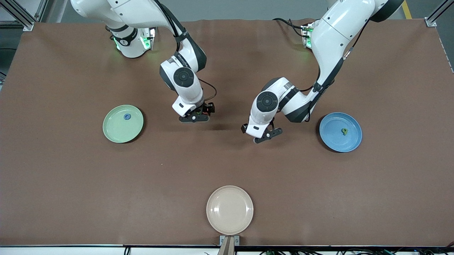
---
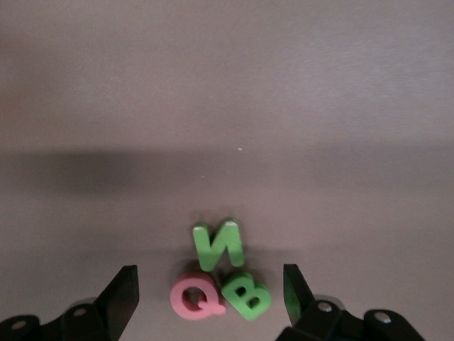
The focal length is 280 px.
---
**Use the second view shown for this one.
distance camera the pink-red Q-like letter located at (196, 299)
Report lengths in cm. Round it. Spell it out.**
Twenty centimetres

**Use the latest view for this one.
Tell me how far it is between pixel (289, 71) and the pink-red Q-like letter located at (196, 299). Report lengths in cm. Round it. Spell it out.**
Seventeen centimetres

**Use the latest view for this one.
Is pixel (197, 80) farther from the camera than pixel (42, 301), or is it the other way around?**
Pixel (42, 301)

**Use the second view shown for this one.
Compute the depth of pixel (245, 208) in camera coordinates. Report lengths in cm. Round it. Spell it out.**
Eighteen centimetres

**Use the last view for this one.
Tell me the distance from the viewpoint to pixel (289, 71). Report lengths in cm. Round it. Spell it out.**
Seventeen centimetres

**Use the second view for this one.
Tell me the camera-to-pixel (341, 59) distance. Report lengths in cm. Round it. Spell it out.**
Seventeen centimetres

